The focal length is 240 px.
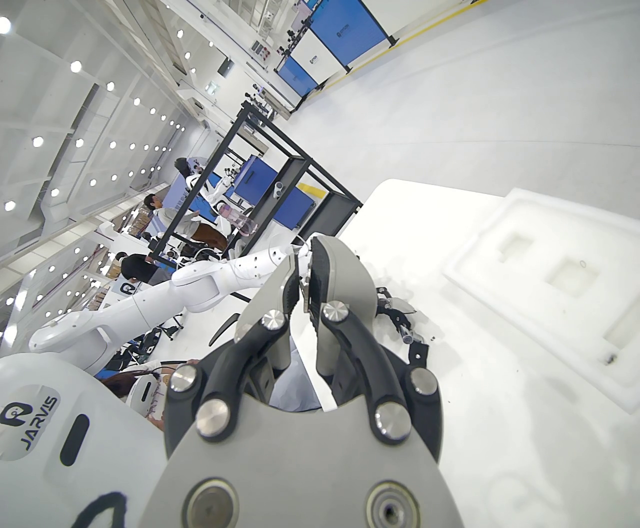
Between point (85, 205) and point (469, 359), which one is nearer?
point (469, 359)

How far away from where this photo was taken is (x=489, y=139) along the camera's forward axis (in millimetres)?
1304

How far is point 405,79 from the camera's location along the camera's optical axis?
2450 mm

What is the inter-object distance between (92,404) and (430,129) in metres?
2.188

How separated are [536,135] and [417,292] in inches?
48.92

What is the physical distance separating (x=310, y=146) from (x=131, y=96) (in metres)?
4.431

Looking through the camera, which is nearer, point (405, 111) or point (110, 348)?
point (110, 348)

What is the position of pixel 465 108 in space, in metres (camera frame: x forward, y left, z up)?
(1.567, -1.042, 0.981)

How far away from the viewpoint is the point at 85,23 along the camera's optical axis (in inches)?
112.20

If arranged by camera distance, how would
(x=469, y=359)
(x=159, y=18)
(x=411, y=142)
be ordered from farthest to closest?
(x=159, y=18) → (x=411, y=142) → (x=469, y=359)

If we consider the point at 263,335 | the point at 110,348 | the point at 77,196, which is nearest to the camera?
the point at 263,335

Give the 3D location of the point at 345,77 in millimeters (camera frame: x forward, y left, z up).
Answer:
(4115, -565, 3072)

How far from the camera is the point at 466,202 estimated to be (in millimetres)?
525

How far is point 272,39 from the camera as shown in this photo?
4686mm

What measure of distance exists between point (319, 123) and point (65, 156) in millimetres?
4770

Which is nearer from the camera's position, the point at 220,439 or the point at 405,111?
the point at 220,439

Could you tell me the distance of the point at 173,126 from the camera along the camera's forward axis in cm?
600.2

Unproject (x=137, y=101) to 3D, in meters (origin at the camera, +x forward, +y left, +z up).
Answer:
(5.080, 3.934, 3.347)

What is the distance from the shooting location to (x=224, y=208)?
1.199 m

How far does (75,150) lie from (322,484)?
6.532 meters

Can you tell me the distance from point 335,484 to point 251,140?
576.4 cm

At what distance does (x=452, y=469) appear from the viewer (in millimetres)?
320

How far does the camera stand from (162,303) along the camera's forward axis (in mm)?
549
